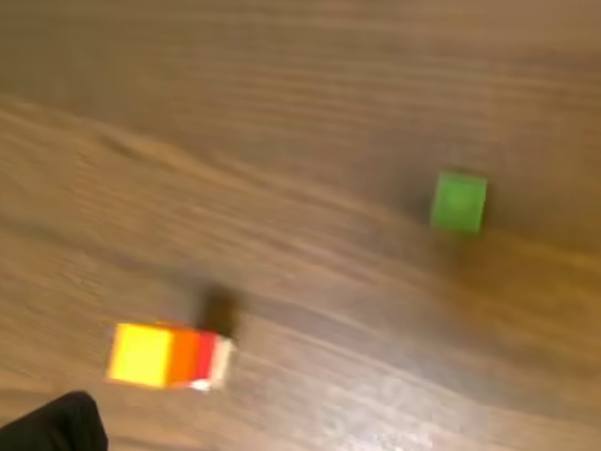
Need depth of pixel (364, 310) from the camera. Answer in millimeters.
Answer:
343 millimeters
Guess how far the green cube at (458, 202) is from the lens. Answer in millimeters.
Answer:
325 millimeters
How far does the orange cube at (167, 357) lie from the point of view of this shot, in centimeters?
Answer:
29 centimeters
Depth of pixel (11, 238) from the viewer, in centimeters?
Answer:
44 centimeters
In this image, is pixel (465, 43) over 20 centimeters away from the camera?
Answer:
yes
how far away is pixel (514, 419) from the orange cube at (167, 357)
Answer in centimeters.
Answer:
19 centimeters
